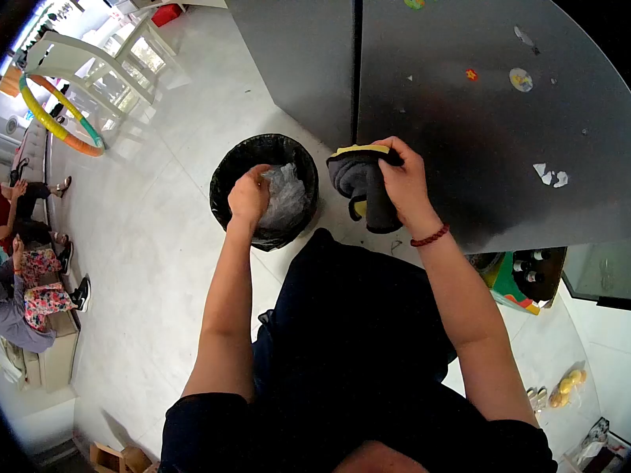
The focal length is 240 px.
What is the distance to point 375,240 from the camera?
0.784m

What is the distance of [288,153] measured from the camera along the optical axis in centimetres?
56.2

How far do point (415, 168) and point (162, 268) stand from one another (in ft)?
3.303

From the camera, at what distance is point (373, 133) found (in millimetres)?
563

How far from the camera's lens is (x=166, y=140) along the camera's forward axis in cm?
96.9

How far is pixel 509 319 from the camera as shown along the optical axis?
721mm

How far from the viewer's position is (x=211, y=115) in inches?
37.00

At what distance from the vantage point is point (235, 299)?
356mm

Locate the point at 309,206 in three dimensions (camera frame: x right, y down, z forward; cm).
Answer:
(-1.3, -6.5, 53.3)

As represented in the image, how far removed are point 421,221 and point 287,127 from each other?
2.334 ft

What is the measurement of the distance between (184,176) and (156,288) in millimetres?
502

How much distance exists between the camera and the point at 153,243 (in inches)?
35.44

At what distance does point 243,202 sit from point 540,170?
0.448 m

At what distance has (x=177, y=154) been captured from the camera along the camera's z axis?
3.042 ft

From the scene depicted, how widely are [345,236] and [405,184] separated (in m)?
0.513

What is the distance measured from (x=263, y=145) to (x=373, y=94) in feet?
0.986

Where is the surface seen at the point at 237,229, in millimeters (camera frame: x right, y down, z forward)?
(-131, -12, 396)

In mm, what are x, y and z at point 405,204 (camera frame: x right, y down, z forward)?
(115, -41, 296)
